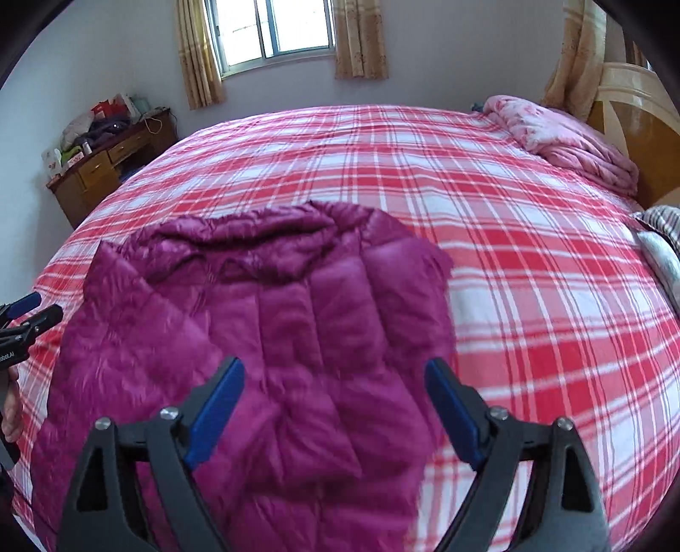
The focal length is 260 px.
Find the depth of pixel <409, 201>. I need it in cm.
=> Around 34.3cm
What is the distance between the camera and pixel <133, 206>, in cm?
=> Around 50.2cm
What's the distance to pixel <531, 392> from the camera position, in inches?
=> Around 6.1in
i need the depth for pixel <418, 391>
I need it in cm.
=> Around 15.1cm
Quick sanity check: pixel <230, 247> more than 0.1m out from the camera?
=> Yes
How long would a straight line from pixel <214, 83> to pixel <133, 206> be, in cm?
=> Around 180.4cm
